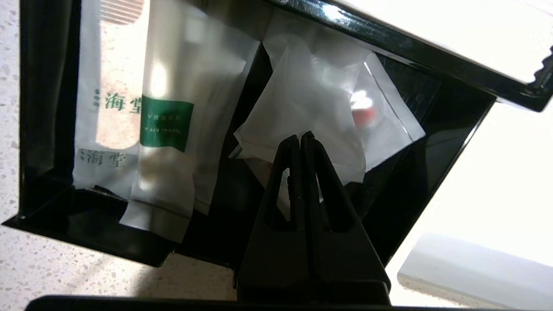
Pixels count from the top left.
The width of the green label located at 166,123 is 0.025m.
Measured from the camera, the green label located at 166,123 is 0.150m away.
